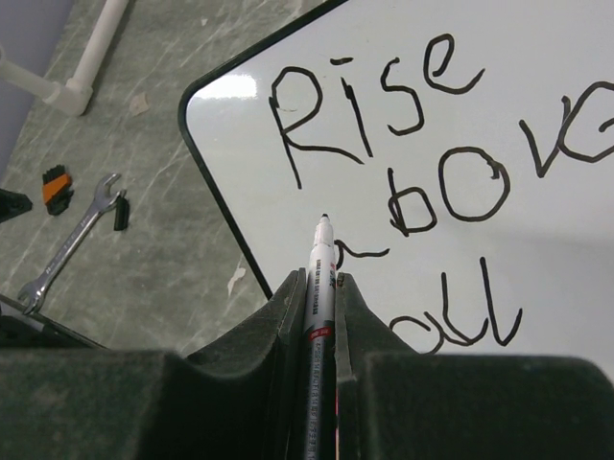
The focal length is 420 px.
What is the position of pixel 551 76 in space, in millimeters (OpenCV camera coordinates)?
(129, -81, 209)

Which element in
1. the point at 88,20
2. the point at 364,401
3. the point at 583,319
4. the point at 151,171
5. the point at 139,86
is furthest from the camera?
the point at 88,20

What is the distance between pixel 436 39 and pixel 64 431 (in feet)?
0.786

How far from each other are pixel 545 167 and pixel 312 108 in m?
0.137

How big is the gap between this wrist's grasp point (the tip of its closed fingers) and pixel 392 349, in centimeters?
7.2

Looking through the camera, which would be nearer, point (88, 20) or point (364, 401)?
point (364, 401)

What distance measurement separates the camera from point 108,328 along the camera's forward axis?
20.04 inches

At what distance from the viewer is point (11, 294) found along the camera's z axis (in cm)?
61.2

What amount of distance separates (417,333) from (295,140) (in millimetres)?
147

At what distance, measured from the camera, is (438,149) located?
235 mm

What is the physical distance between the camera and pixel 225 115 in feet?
0.870

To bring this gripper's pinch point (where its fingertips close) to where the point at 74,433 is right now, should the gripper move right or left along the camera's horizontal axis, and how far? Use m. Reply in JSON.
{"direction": "left", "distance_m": 0.023}

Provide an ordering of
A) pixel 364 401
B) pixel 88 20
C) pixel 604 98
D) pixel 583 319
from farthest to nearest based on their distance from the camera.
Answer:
pixel 88 20, pixel 583 319, pixel 604 98, pixel 364 401

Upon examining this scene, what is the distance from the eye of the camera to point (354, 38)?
232mm

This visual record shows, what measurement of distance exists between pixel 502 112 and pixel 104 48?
61.6cm

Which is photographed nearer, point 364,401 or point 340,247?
point 364,401

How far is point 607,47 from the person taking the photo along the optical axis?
0.198 metres

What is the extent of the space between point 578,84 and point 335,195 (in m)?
0.146

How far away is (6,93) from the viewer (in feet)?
2.326

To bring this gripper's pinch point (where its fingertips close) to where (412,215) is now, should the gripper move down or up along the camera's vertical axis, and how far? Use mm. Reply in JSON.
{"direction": "up", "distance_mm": 27}

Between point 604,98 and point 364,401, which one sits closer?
point 364,401

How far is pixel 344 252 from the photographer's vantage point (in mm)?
267

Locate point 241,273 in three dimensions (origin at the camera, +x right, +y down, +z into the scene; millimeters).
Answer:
(-67, 45, 440)

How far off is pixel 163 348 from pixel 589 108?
0.442 meters

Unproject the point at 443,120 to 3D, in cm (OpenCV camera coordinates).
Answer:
(7.8, -6.2, 23.0)

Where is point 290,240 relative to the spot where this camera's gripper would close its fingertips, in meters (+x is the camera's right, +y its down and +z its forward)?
(-0.016, -0.011, 0.126)

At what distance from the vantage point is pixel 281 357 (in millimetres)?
74
